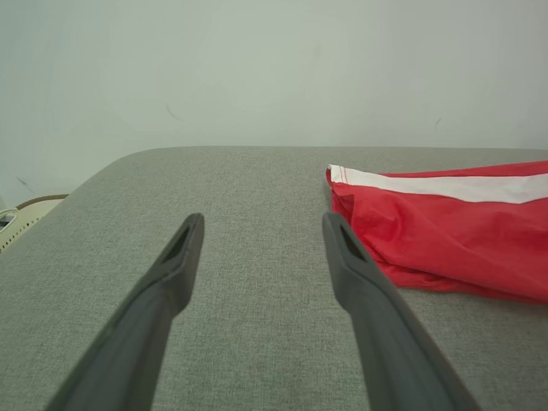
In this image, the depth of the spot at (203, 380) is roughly 7.1 in.
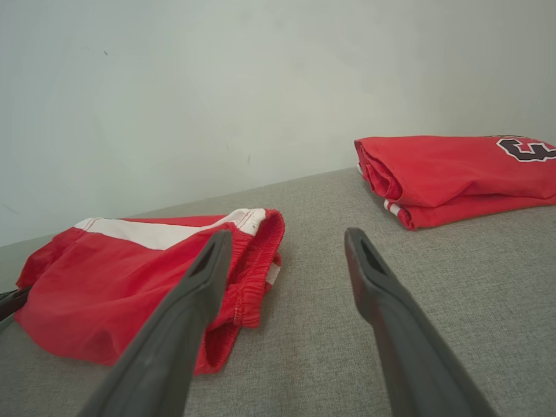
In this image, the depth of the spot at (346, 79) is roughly 19.2 in.
